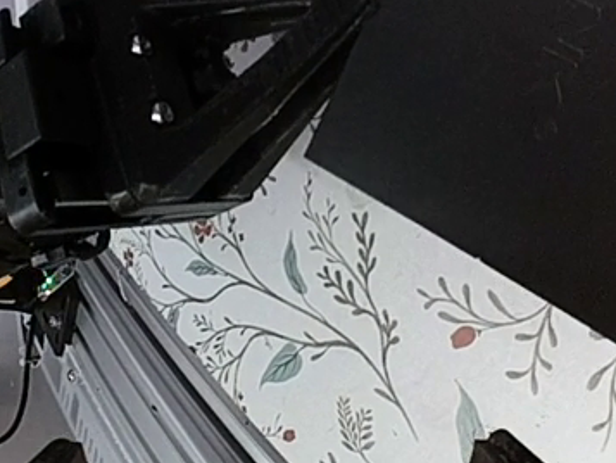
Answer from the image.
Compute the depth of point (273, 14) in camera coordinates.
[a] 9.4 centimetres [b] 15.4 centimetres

[b]

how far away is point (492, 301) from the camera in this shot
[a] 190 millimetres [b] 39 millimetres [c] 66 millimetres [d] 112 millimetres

[a]

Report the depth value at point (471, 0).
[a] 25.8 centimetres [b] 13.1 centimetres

[b]

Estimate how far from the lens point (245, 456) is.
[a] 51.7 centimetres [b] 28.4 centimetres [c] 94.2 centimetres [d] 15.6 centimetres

[b]

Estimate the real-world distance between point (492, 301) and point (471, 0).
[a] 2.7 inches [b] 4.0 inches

[b]

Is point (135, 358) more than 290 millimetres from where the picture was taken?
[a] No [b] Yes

[b]

